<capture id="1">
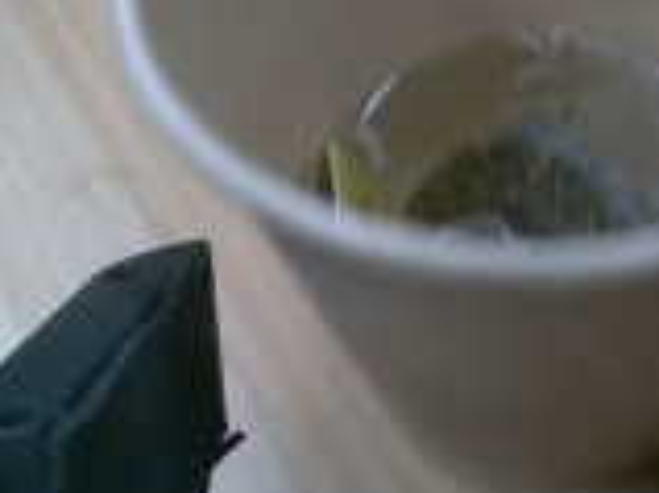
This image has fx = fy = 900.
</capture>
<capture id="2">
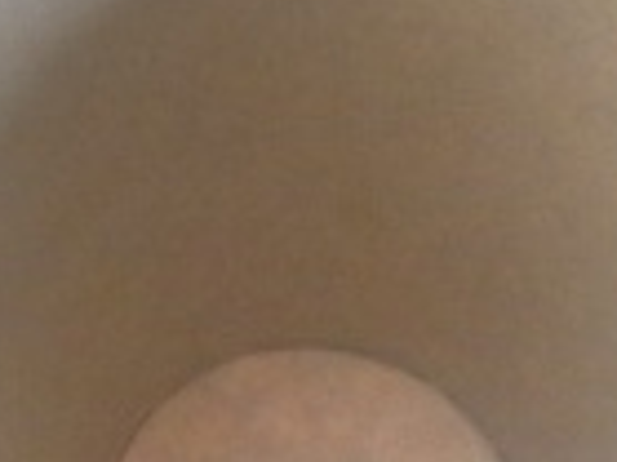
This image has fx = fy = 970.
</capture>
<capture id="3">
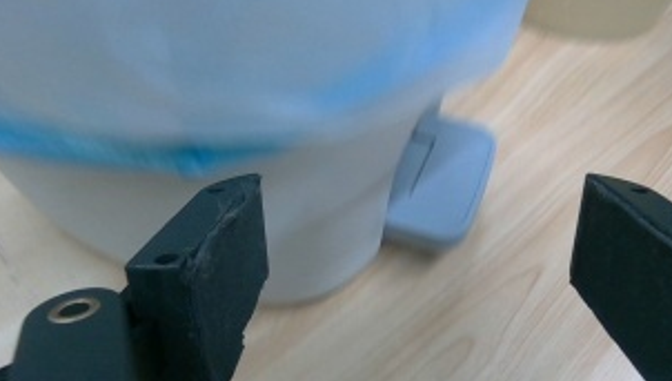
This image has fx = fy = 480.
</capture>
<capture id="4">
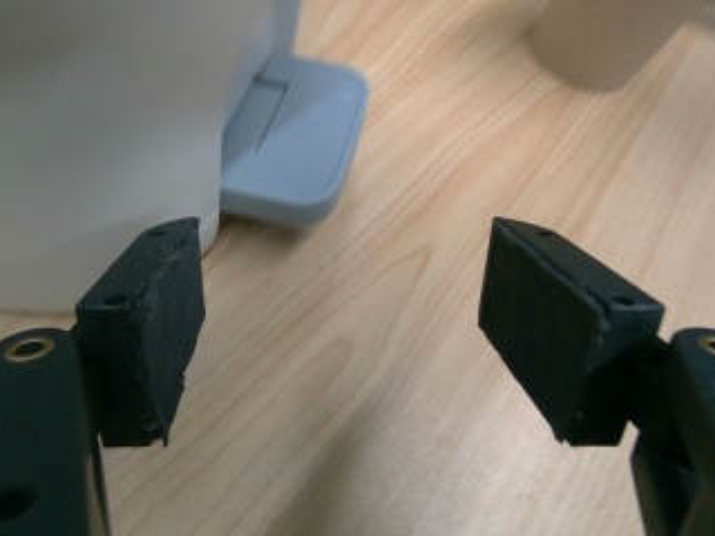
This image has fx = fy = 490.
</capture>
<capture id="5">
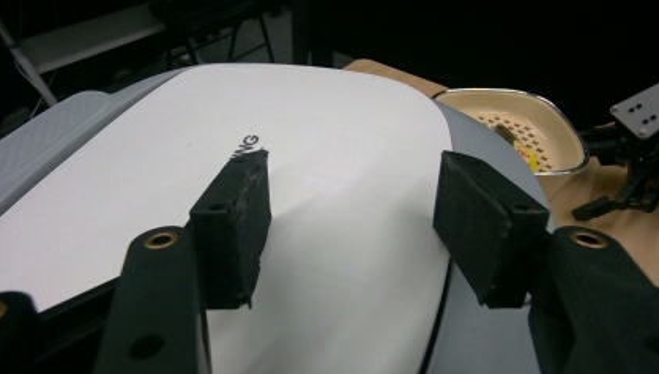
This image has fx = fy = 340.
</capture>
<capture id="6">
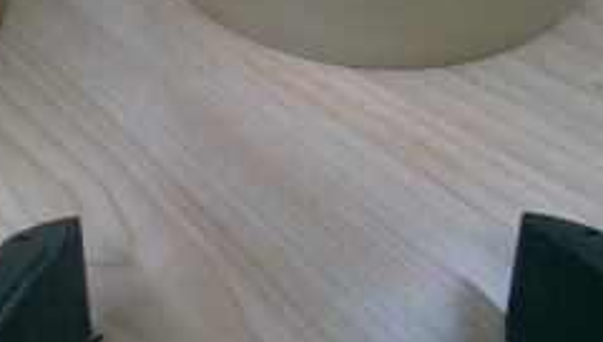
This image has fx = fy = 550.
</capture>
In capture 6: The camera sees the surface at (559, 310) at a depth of 7.8 cm.
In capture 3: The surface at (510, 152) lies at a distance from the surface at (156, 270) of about 22.7 cm.
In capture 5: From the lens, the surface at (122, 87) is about 197.0 cm away.
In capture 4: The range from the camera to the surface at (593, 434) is 8.2 cm.
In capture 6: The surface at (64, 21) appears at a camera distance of 13.8 cm.
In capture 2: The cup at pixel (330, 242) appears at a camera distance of 15.7 cm.
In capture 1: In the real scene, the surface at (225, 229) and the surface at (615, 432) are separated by 8.4 cm, point to point.
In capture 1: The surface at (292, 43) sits 11.2 cm from the camera.
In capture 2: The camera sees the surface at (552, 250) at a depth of 12.6 cm.
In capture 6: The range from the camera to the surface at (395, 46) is 13.0 cm.
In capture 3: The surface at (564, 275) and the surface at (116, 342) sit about 19.9 cm from each other.
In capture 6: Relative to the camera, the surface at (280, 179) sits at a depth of 11.8 cm.
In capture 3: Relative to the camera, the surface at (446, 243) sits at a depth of 19.3 cm.
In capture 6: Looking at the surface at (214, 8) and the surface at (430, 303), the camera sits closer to the surface at (430, 303).
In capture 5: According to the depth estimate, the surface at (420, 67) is 135.0 cm from the camera.
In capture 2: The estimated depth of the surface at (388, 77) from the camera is 12.3 cm.
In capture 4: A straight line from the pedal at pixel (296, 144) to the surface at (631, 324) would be 11.0 cm long.
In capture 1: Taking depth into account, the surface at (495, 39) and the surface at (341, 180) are 3.1 cm apart.
